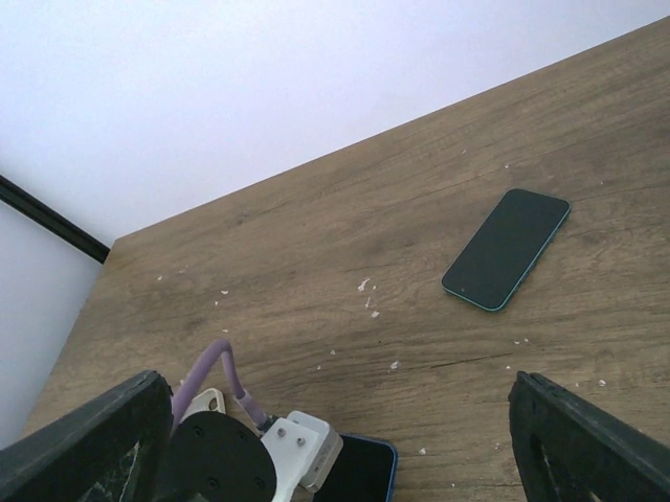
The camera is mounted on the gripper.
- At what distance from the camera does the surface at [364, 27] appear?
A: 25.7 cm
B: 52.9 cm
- B
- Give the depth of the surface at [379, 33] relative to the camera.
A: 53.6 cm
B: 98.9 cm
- A
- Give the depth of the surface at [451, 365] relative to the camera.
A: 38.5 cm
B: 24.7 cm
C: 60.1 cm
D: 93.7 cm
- A
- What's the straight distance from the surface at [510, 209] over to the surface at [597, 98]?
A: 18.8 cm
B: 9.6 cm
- A
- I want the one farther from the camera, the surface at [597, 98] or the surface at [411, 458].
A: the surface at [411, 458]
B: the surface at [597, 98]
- B
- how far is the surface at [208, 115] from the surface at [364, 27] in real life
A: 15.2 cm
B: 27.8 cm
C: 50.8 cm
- B
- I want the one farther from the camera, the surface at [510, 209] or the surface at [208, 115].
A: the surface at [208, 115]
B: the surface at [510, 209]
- A
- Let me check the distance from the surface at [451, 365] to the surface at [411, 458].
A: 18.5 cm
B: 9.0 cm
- B
